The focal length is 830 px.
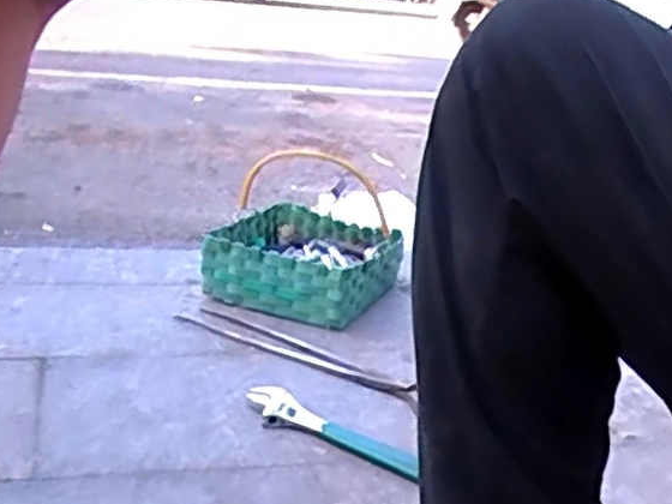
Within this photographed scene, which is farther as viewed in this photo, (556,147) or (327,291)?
(327,291)

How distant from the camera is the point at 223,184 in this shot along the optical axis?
284.3 cm

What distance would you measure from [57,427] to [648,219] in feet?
2.373

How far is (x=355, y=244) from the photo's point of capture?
63.75 inches

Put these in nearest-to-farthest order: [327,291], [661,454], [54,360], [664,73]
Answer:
[664,73] < [661,454] < [54,360] < [327,291]

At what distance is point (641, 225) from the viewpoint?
0.492 meters

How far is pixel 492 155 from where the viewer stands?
522mm

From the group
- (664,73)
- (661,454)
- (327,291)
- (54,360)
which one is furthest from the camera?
(327,291)

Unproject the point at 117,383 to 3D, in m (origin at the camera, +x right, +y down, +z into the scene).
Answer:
(-0.290, 0.174, 1.083)

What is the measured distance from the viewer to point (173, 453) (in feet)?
3.058

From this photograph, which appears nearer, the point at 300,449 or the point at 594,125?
the point at 594,125

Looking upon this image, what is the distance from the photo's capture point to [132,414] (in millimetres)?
1007

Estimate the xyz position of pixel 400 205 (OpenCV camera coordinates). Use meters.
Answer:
(0.214, -0.155, 2.799)

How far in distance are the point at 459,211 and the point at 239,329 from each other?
32.17 inches

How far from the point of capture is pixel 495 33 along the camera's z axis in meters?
0.541

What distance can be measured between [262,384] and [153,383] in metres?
0.147

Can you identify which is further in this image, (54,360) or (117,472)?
(54,360)

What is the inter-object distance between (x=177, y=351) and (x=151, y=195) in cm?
143.9

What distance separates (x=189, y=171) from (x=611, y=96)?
8.337 feet

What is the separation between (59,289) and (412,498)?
777mm

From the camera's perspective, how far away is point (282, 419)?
1019 mm

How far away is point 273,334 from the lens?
51.84 inches

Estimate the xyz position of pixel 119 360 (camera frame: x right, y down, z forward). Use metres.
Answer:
(-0.309, 0.155, 1.167)
